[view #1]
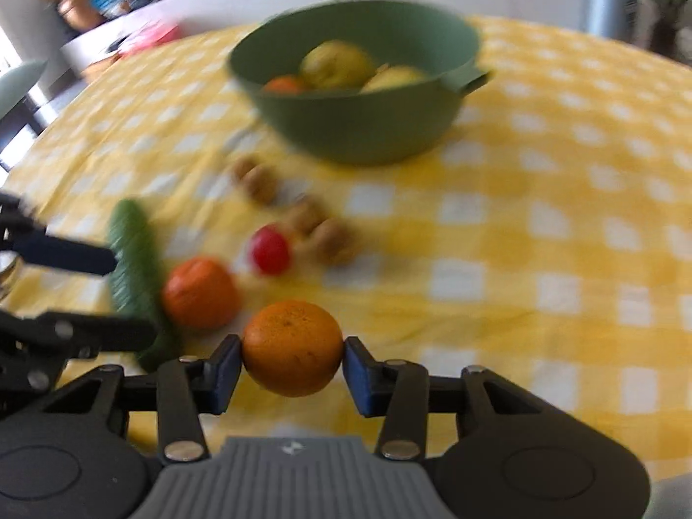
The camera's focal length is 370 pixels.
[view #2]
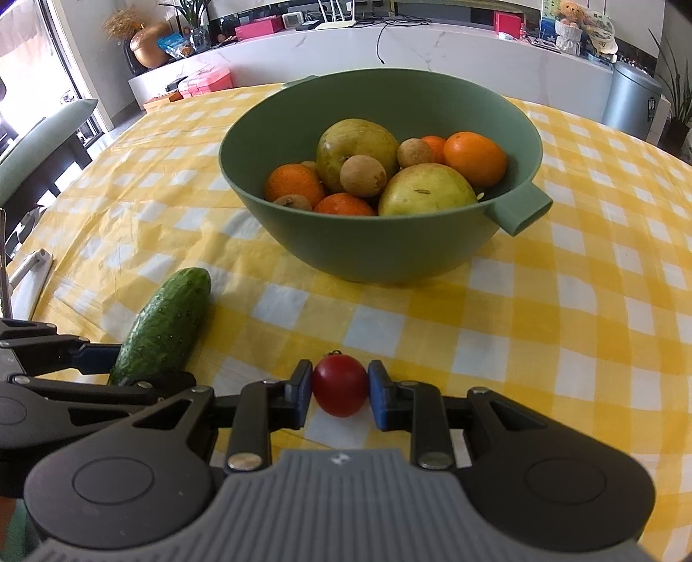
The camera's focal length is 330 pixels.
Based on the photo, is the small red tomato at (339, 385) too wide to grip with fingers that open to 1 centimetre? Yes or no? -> yes
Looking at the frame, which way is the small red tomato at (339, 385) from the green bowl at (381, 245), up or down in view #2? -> down
